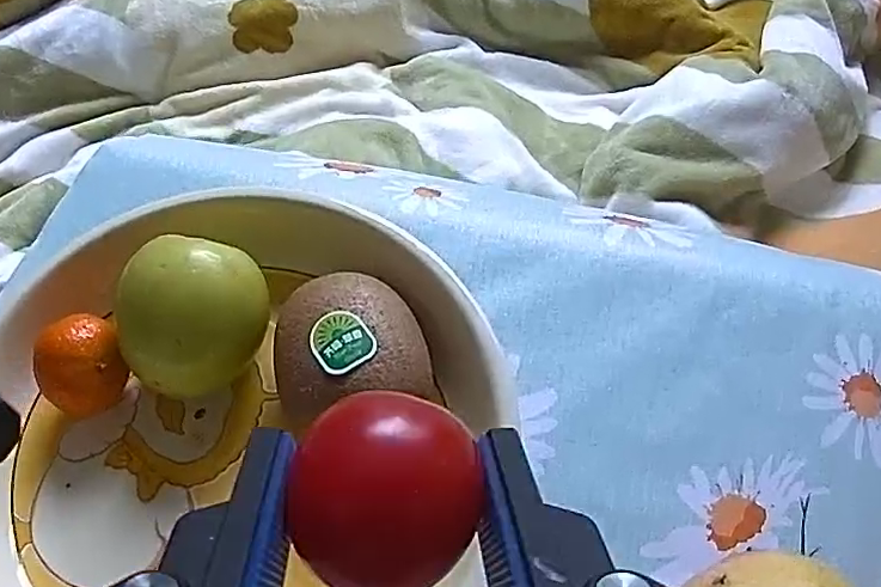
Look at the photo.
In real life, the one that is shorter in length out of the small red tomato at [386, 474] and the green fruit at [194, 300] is the small red tomato.
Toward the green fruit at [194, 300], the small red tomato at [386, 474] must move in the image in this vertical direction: up.
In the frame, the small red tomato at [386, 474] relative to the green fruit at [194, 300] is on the right.
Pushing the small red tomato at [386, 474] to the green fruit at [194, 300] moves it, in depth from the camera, farther
